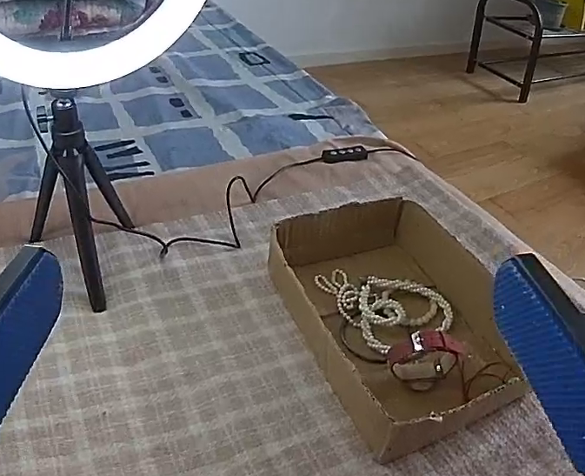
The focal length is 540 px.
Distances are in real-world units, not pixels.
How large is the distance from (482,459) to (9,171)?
2.246ft

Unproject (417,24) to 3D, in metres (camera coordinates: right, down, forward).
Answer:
(0.544, -0.885, 2.108)

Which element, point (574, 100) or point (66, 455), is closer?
point (66, 455)

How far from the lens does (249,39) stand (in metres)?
1.272

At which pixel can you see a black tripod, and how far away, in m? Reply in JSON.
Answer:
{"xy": [75, 198], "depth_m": 0.484}

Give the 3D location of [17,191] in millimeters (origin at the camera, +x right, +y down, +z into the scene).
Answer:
(-368, -46, 656)

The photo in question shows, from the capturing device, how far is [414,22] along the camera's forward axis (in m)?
2.092

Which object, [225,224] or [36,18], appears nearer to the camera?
[225,224]

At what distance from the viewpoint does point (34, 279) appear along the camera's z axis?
0.103 metres

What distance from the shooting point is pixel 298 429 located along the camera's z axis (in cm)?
42.4

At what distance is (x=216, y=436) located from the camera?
413 mm

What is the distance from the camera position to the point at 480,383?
460 mm

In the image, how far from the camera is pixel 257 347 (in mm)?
494

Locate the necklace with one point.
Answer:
(388, 300)

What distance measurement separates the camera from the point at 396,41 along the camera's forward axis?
2113 millimetres

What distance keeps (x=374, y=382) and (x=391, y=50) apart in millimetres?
1925

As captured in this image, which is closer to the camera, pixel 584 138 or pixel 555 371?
pixel 555 371

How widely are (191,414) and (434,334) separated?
8.16 inches

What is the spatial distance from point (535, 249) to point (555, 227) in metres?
0.124
